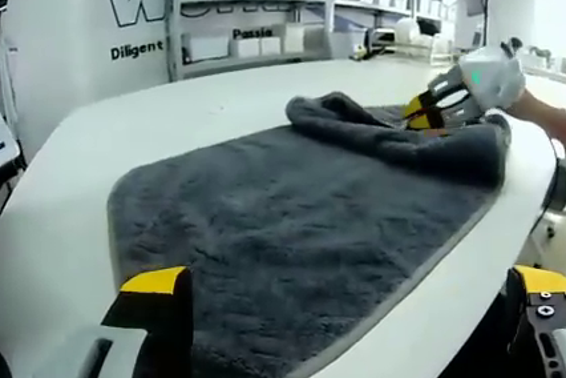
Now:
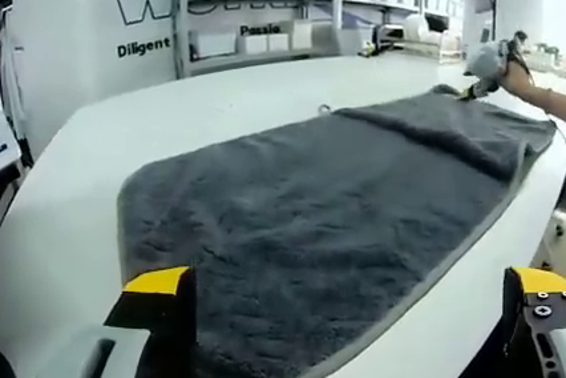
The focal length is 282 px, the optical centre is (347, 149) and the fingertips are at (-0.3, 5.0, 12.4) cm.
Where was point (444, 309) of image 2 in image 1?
[430, 304]
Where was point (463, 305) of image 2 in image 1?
[448, 300]
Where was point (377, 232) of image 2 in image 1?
[365, 230]
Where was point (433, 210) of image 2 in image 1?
[419, 209]
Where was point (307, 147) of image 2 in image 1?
[295, 149]
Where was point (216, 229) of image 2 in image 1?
[207, 230]
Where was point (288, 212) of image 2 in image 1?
[278, 212]
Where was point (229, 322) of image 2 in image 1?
[221, 321]
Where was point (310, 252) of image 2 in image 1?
[298, 250]
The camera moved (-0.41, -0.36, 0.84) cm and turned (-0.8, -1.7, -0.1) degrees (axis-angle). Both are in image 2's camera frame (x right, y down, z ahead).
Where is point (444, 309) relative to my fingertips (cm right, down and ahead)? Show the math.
Match in image 1: (430, 304)
Lens distortion: too large to triangulate
Depth by eye ≈ 15.4 cm
Right of the camera ≈ 6.3 cm
Down from the camera ≈ 10.3 cm
From the fingertips = (right, down, depth) - fingertips = (6.3, 10.3, 15.4) - (-0.3, 5.0, 12.4) = (6.6, 5.3, 3.0) cm
Is that point where the fingertips would close? no
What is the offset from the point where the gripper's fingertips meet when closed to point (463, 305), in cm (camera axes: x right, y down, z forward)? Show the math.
Match in image 1: (448, 300)
Lens distortion: too large to triangulate
Depth by eye ≈ 15.5 cm
Right of the camera ≈ 7.6 cm
Down from the camera ≈ 10.3 cm
From the fingertips = (right, down, depth) - fingertips = (7.6, 10.3, 15.5) - (-0.3, 5.0, 12.4) = (7.9, 5.3, 3.1) cm
Is that point where the fingertips would close? no
